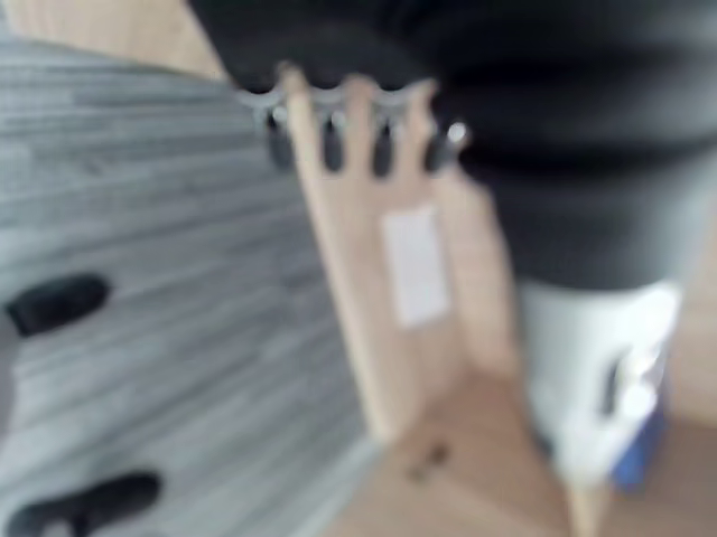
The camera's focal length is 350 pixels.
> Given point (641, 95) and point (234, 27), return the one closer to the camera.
Point (641, 95).
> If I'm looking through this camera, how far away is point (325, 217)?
66.5 cm.
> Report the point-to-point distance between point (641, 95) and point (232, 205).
63.6 cm.
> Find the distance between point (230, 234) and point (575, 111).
61.8 cm.
